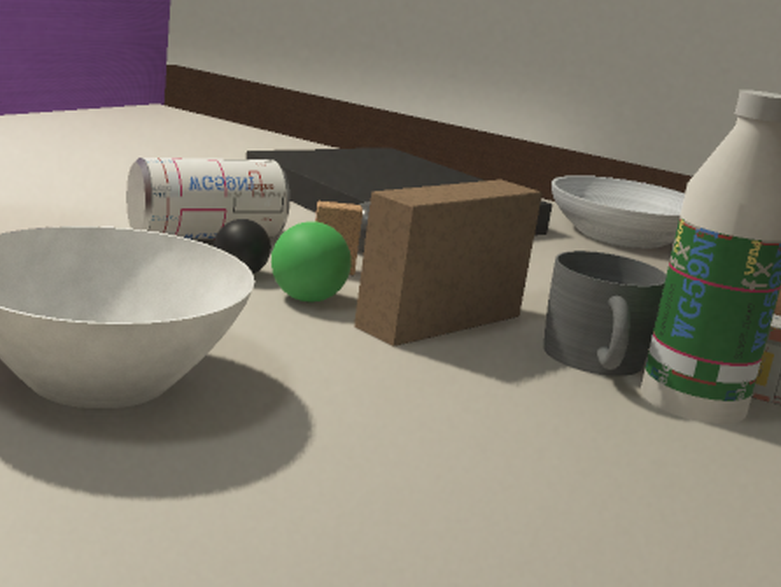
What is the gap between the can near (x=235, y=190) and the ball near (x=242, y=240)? 4.2 centimeters
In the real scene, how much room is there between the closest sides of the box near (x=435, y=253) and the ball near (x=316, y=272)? 2.8 centimeters
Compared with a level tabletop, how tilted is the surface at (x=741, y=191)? 64°
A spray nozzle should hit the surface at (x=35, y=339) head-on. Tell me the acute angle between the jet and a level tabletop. 26°
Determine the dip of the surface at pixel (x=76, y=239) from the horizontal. 71°
